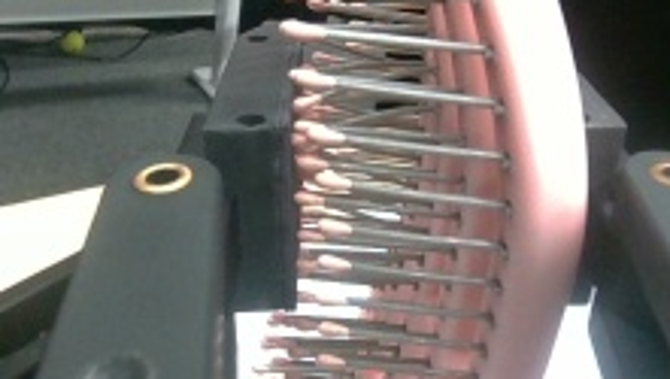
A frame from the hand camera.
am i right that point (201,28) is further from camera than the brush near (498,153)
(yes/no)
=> Yes.
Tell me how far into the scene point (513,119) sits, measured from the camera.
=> 7.7 centimeters.
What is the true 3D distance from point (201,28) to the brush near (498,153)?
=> 227.0 centimeters.
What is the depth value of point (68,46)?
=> 190.8 centimeters.
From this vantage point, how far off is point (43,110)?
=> 167.3 centimeters.
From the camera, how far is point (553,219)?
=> 7.7 centimeters.
